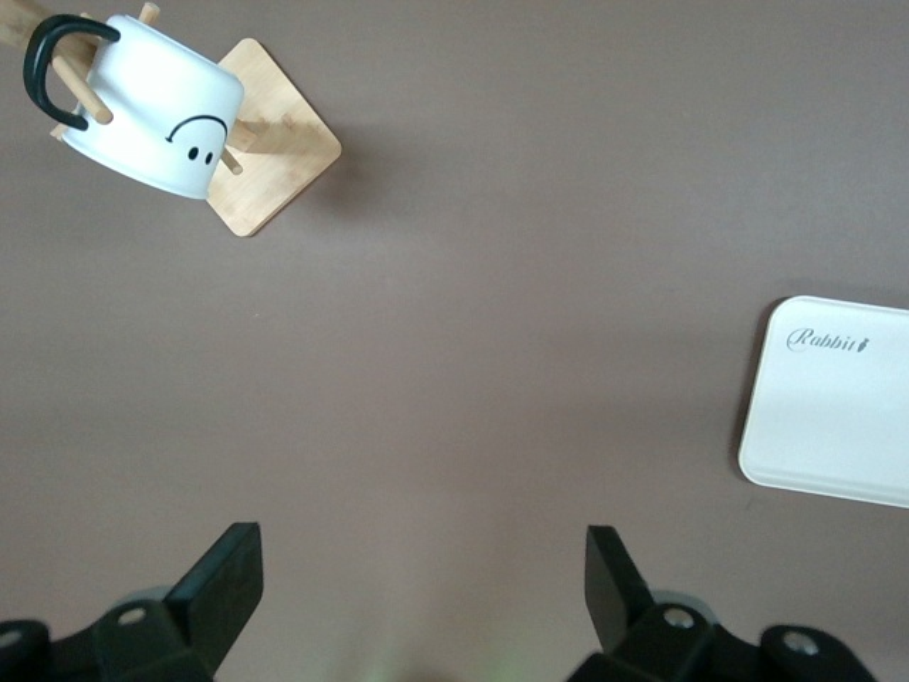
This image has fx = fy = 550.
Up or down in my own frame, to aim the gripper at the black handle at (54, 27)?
up

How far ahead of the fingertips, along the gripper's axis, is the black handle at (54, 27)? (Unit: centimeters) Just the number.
17.0

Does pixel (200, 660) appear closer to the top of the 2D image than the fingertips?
no

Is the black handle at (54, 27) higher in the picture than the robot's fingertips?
yes

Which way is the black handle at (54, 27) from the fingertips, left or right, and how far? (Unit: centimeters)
22.1 left

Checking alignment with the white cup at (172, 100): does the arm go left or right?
left

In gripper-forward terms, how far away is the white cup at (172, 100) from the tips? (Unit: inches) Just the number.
7.8

